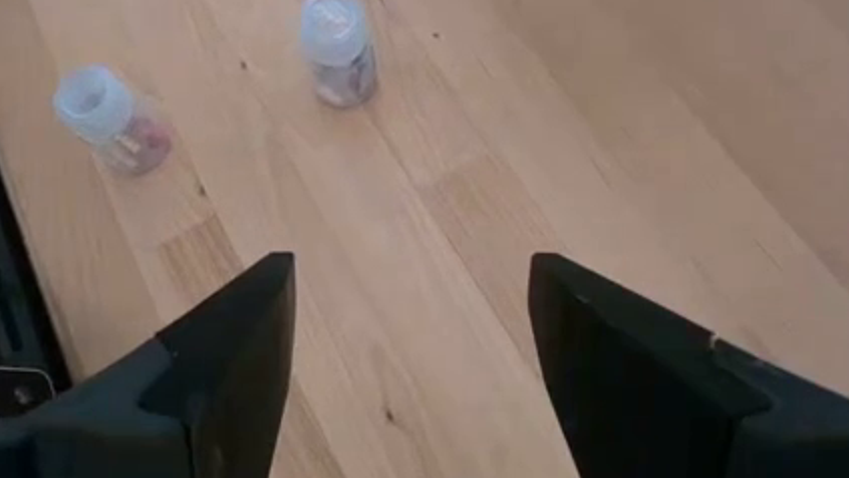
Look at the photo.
1. Let's figure out how wide the white cap at (91, 97) is.
3.6cm
2. Where along the depth axis is the white cap at (91, 97), counting from the camera?
30.0cm
